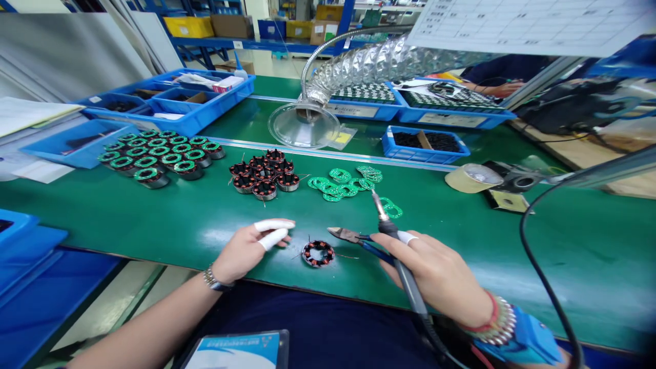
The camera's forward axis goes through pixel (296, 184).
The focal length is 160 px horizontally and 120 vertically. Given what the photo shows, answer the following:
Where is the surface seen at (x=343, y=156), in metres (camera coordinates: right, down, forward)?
(0.140, -0.108, 0.475)

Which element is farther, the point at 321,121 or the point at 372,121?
the point at 372,121

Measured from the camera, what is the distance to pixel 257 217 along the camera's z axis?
1.093 feet

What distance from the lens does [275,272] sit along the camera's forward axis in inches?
10.44

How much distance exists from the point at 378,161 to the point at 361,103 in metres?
0.325

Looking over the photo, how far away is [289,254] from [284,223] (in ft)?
0.294

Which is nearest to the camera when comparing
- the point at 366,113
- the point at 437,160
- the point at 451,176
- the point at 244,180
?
the point at 244,180

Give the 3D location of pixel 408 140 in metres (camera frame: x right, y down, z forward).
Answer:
(0.344, -0.178, 0.488)

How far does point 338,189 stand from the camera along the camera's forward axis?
0.375m

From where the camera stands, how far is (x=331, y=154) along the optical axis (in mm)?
481

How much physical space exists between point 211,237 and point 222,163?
265 mm

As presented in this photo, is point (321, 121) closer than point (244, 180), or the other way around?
point (244, 180)

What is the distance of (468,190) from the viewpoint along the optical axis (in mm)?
388

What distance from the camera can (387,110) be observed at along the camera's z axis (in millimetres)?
589

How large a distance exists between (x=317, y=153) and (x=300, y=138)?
0.078 meters

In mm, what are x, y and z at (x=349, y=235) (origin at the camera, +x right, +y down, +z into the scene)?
(73, 93, 219)

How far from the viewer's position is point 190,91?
0.608m

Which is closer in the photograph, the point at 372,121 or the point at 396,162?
the point at 396,162

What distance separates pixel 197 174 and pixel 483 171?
712 millimetres

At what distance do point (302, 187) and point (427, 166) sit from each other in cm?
36.8

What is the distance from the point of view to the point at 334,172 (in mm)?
410

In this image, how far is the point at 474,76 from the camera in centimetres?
93.1

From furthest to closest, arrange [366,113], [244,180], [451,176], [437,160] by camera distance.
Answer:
[366,113]
[437,160]
[451,176]
[244,180]
